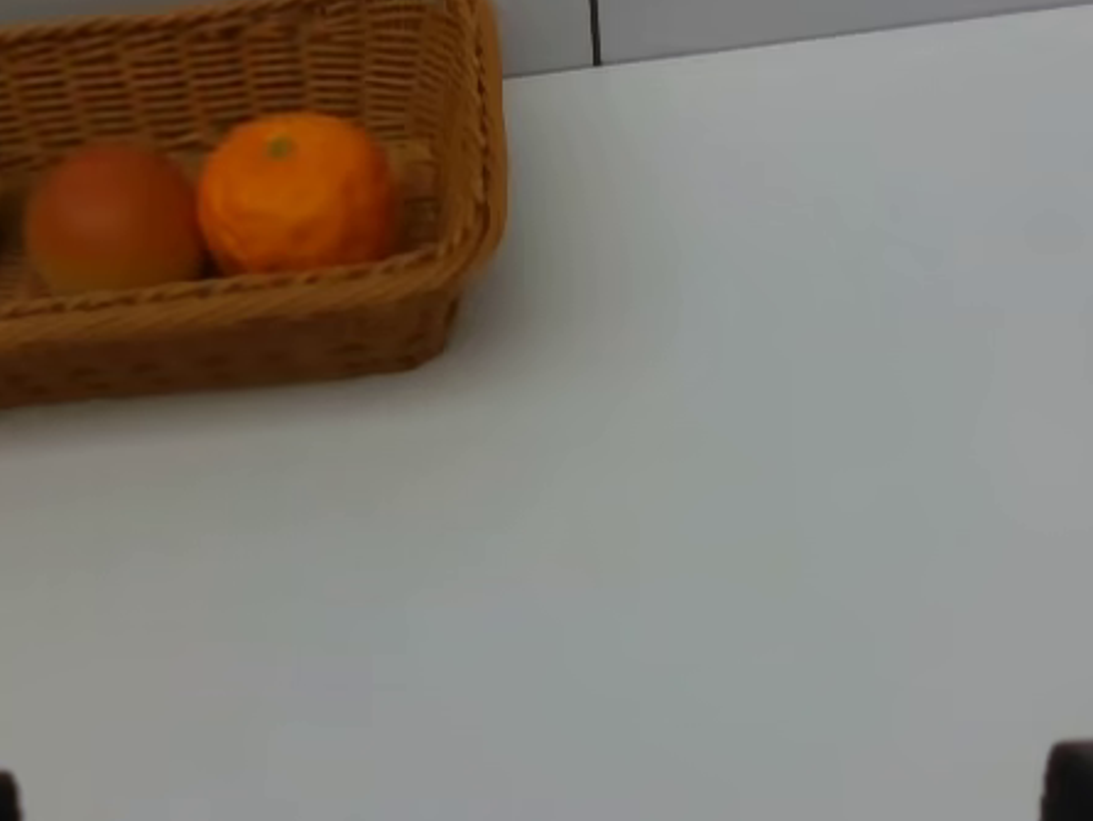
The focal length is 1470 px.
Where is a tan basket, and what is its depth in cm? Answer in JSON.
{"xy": [398, 55], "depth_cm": 64.7}
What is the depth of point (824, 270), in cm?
57.5
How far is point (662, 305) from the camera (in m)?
0.572
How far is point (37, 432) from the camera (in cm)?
56.3
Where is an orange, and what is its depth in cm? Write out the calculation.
Position in the image: (295, 187)
Endpoints: (199, 192), (395, 192)
Size in pixels = 395 − 199 = 196 px
True size ≈ 7.4 cm
Distance = focal length × true size / size in pixels = 1470 × 7.4 / 196 = 55.5 cm
